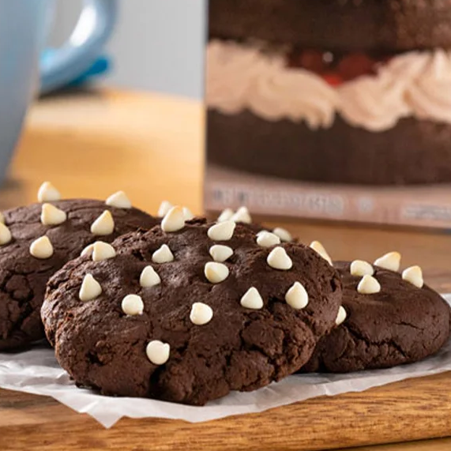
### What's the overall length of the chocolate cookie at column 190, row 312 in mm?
The maximum extent of the chocolate cookie at column 190, row 312 is roughly 77 millimeters.

